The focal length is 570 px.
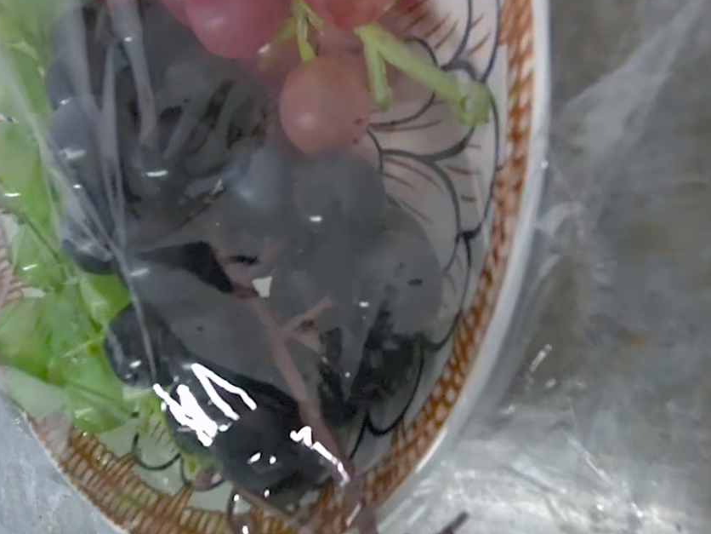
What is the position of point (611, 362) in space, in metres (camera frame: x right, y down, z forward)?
(0.054, 0.019, 0.117)

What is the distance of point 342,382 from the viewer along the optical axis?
4.43 inches

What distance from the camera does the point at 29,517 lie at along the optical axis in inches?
11.38

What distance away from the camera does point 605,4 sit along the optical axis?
0.11m

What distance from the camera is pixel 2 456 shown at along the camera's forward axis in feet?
0.99

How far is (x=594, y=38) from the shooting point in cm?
11.3

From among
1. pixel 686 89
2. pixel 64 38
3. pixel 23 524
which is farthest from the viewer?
pixel 23 524

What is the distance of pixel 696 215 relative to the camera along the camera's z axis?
10.5cm

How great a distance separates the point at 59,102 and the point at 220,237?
4.9 cm

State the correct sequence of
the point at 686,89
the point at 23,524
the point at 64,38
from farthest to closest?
1. the point at 23,524
2. the point at 64,38
3. the point at 686,89

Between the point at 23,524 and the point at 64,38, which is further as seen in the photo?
the point at 23,524

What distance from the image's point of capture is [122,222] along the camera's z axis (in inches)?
4.77

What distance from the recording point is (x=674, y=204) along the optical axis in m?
0.11

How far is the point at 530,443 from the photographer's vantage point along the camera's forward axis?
130 millimetres

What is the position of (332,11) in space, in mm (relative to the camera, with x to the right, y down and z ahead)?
(-4, -43, 105)

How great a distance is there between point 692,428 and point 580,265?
1.46 inches

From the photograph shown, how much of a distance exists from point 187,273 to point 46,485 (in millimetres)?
214

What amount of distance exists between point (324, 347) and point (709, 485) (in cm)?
8.0

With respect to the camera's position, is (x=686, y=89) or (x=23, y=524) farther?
(x=23, y=524)

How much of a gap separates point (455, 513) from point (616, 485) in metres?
0.04

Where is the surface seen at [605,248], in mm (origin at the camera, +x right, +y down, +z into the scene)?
(52, -4, 116)

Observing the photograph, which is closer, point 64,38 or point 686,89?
point 686,89
